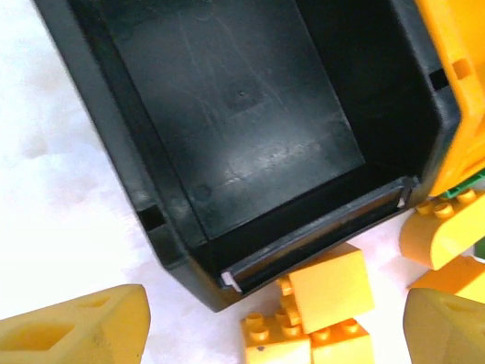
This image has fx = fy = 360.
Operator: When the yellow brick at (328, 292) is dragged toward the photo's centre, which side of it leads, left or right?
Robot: left
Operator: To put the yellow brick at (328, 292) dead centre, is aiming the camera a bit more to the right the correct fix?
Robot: yes
